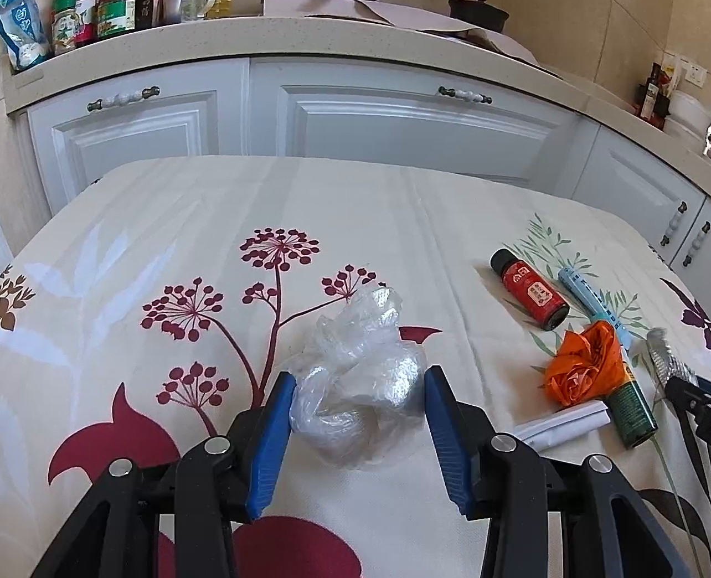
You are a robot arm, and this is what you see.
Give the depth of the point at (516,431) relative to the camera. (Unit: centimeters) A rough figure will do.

14 centimeters from the camera.

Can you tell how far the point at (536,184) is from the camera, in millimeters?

It's about 781 millimeters away.

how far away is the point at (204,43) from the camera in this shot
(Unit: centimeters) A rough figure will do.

Maybe 35 centimeters.

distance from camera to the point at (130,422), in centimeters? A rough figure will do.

Maybe 13 centimeters.

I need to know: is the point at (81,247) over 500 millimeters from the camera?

no

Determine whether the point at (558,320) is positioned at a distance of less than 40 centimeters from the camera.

yes

